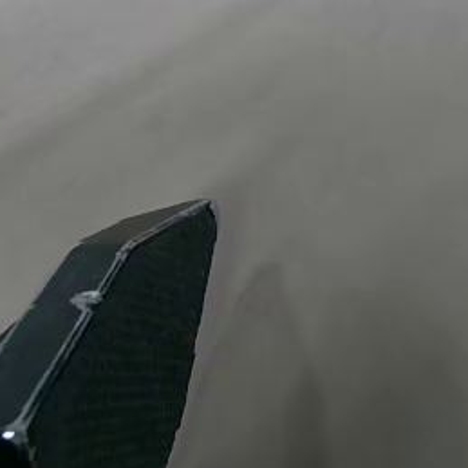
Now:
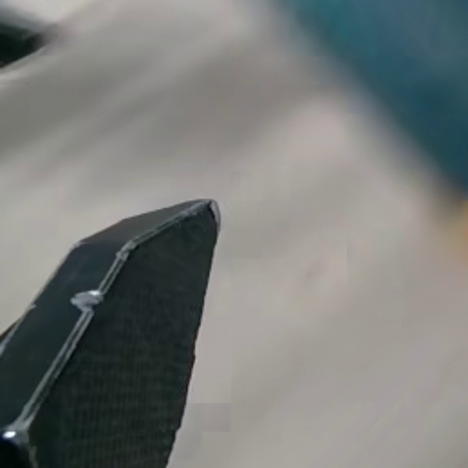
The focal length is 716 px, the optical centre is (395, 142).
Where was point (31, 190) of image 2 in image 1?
out of view
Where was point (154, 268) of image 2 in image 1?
on the gripper
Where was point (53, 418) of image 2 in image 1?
on the gripper
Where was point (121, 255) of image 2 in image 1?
on the gripper
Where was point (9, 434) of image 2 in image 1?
on the gripper
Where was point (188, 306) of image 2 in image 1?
on the gripper
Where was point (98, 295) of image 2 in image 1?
on the gripper
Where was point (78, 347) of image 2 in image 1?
on the gripper
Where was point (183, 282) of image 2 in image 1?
on the gripper
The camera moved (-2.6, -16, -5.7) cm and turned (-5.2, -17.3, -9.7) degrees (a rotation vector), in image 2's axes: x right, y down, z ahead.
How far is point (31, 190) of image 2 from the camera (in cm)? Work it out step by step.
In image 1: out of view, so can't triangulate
Depth by eye ≈ 30.9 cm
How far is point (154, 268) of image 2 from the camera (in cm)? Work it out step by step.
In image 1: it moves with the camera, so can't triangulate
Depth by eye ≈ 8.0 cm
